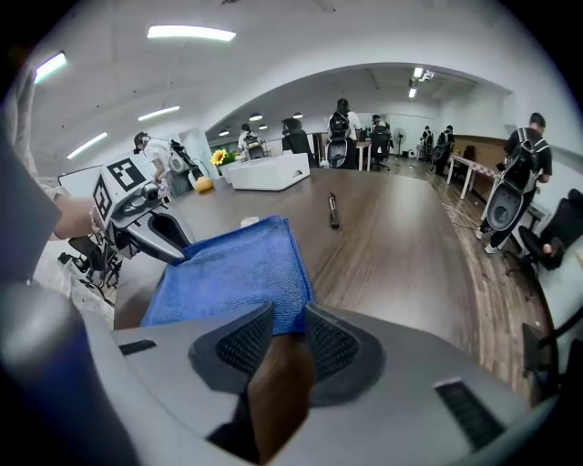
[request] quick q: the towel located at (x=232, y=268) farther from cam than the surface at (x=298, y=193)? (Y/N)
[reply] N.
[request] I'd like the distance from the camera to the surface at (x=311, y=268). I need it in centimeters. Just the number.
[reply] 15.8
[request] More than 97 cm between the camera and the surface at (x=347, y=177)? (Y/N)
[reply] N.
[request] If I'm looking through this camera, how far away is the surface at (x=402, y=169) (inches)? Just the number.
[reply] 118.1
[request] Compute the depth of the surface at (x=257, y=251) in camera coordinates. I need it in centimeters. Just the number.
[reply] 15.9
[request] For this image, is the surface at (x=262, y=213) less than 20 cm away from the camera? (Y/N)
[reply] N.
